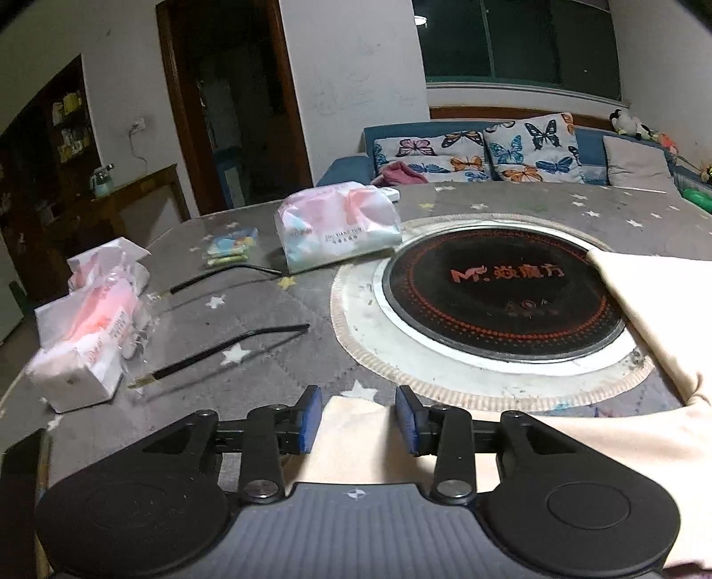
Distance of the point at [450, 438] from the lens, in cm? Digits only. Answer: 8.7
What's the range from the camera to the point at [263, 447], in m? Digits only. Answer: 0.080
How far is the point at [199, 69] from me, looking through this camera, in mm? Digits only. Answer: 2761
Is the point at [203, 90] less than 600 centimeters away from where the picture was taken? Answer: yes
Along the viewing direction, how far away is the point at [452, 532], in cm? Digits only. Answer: 4.5
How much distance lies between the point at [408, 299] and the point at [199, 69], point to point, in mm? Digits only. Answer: 4222
